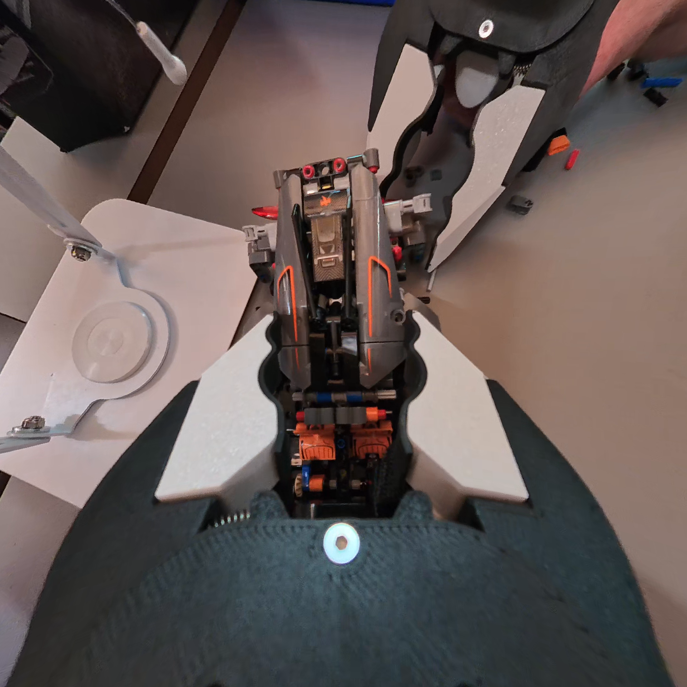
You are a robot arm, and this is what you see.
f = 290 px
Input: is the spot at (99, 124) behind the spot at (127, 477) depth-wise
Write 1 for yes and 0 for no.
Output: 1
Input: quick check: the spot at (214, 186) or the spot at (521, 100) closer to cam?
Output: The spot at (521, 100).
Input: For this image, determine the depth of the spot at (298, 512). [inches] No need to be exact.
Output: About 6 in.
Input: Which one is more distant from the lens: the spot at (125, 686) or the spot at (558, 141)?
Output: The spot at (558, 141).
